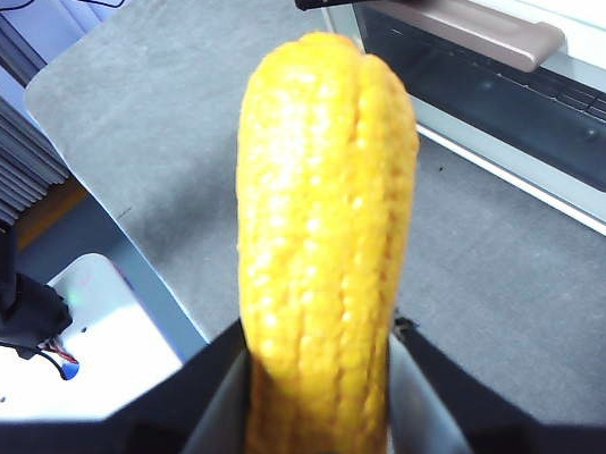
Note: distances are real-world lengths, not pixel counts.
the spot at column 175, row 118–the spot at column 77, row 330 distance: 26.5 cm
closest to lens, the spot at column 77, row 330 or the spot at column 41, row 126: The spot at column 77, row 330
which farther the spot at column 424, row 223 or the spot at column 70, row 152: The spot at column 70, row 152
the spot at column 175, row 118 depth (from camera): 61.8 cm
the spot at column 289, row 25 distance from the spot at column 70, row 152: 31.3 cm
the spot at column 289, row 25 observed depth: 64.4 cm
